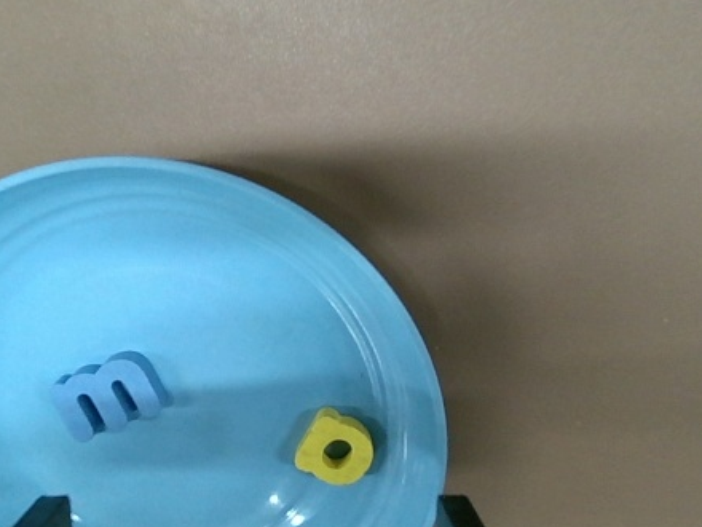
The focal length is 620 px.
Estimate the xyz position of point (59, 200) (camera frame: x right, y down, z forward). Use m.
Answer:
(-0.089, -0.019, 0.182)

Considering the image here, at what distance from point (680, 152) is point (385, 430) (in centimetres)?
13.0

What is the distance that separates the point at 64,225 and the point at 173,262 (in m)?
0.04

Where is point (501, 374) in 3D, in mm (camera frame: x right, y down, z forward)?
(53, 39, 223)

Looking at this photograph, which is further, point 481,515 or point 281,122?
point 481,515

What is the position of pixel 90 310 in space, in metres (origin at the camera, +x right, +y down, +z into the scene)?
(-0.089, 0.016, 0.203)

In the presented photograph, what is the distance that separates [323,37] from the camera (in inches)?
7.50

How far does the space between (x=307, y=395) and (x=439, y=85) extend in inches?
4.37

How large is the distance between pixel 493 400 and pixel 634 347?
5.1 centimetres

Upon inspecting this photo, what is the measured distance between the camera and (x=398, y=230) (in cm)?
20.7

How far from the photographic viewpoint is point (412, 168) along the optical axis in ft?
0.66

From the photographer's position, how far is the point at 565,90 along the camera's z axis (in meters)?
0.20

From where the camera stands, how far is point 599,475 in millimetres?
235

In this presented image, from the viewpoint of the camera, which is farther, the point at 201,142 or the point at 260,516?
the point at 260,516

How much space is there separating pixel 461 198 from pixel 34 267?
0.14m

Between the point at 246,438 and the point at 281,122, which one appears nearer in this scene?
the point at 281,122

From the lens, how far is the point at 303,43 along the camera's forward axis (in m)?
0.19

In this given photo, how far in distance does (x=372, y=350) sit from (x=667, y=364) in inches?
4.14

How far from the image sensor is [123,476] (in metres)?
0.22

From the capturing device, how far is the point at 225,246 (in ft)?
0.65

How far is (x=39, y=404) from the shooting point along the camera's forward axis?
21.1cm
